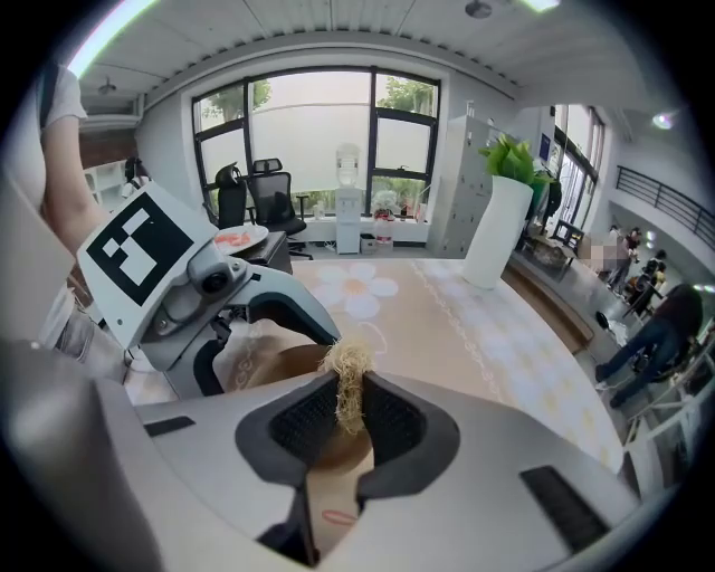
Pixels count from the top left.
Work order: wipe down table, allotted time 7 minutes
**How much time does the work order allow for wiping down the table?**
7 minutes

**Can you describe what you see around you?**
I'm at a table with a patterned cloth, gripping a clump of tangled fibres over a bowl, with another gripper bearing a square marker to my left. Behind the table are large windows, office chairs, a water dispenser and lockers. A person stands close by on the left, and more people are in the background on the right.

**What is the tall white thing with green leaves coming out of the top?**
It is a vase holding a leafy plant.

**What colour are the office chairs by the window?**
Black

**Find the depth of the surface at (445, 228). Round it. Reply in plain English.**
The surface at (445, 228) sits about 6 feet away.

